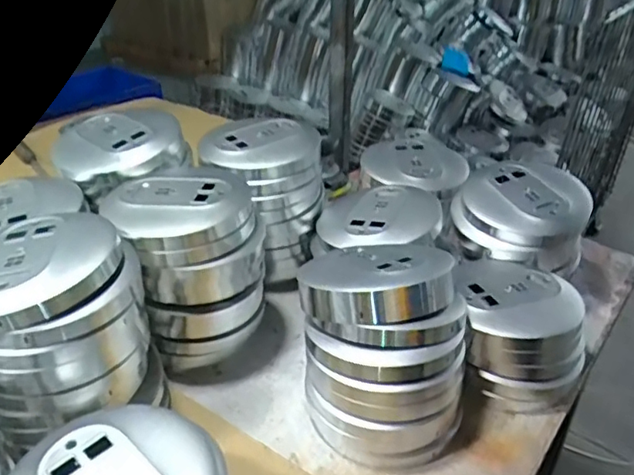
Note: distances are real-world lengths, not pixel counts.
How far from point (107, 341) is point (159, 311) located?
7.3 centimetres

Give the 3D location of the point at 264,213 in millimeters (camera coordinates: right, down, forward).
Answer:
(-59, -27, 644)

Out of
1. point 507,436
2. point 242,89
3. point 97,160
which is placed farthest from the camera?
point 242,89

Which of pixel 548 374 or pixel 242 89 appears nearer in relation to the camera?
pixel 548 374

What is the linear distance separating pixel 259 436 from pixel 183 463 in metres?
0.14

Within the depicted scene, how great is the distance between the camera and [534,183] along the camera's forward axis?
64.6 cm

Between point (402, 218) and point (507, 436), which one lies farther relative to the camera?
point (402, 218)

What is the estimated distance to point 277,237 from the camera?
66.3 cm

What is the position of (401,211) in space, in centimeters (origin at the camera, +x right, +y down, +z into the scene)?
(8.9, -2.7, 61.5)

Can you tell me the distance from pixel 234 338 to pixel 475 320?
0.23m

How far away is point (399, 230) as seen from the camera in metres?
0.60

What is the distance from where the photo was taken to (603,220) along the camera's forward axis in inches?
82.44

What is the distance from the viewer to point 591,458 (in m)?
1.31

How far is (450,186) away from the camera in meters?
0.71

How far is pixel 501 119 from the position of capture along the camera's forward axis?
1486 millimetres

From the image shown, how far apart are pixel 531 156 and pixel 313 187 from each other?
854mm

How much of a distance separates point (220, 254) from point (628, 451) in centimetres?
122.2

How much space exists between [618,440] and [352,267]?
3.847 feet

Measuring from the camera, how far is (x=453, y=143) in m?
1.47

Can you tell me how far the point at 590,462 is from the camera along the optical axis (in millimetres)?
1310

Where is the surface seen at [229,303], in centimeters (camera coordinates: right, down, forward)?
(-8.2, 6.2, 54.6)

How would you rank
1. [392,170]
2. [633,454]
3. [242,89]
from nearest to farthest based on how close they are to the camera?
[392,170], [633,454], [242,89]

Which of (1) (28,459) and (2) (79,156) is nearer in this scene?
(1) (28,459)
